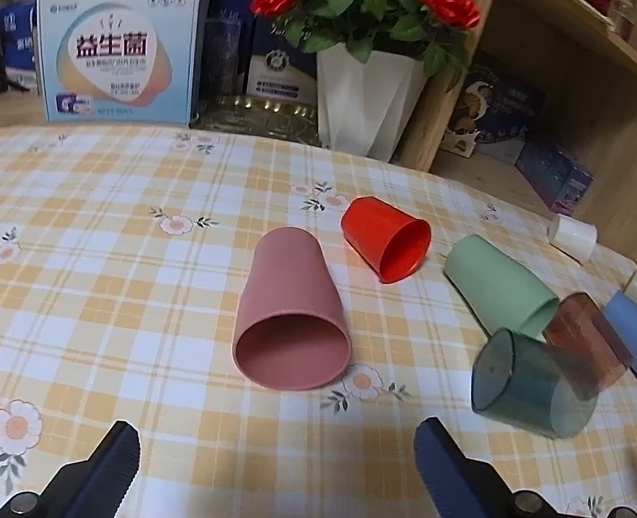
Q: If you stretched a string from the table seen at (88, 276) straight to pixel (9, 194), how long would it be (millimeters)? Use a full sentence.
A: The distance from the table seen at (88, 276) to pixel (9, 194) is 194 millimetres.
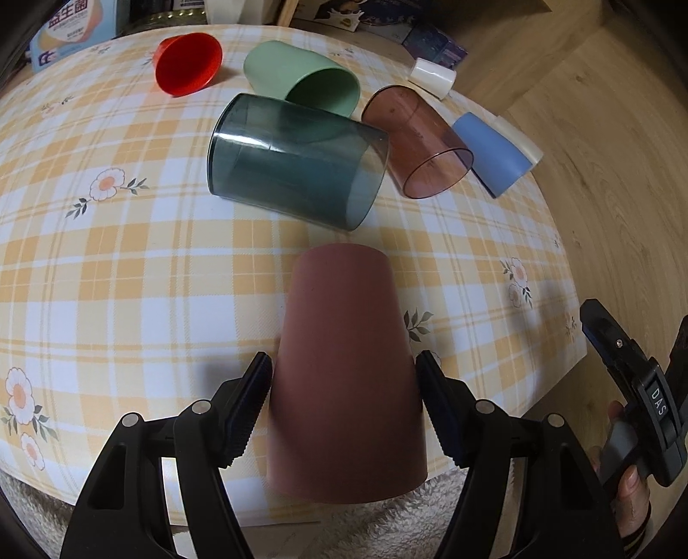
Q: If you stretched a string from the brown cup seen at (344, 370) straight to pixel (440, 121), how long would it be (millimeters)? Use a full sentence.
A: The distance from the brown cup seen at (344, 370) to pixel (440, 121) is 209 millimetres.
